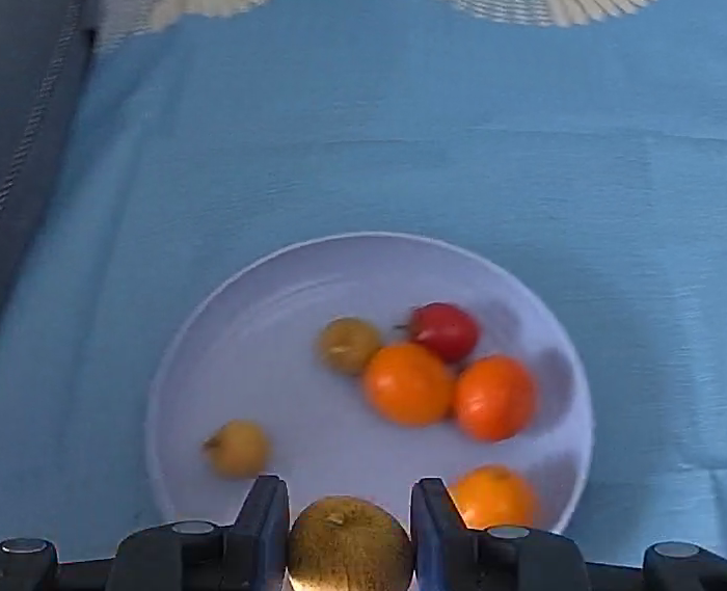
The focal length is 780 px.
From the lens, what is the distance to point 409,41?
0.508 m

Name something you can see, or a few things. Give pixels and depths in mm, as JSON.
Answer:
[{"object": "blue cloth", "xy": [687, 177], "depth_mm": 432}, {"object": "white plate", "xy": [188, 364], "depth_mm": 360}]

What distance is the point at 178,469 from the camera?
333 millimetres

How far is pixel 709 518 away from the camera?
0.319 metres

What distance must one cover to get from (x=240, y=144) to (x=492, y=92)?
0.163m

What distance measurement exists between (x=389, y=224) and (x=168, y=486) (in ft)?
0.615

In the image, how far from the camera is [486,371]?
336mm

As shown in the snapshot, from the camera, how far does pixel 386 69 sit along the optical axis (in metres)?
0.496

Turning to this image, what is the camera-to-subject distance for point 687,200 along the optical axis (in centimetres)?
42.3

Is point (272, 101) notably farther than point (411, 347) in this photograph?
Yes

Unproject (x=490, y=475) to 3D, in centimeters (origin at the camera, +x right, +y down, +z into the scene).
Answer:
(5.2, 7.3, 30.8)

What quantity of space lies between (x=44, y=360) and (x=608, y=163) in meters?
0.337

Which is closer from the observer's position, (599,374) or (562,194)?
(599,374)

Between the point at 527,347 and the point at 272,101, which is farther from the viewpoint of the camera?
the point at 272,101

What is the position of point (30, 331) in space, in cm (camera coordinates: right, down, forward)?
(-17.5, 1.9, 38.0)

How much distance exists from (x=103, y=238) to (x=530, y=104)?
27.2 cm

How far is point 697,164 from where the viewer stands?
0.437 meters

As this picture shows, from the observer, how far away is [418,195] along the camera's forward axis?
0.436 metres
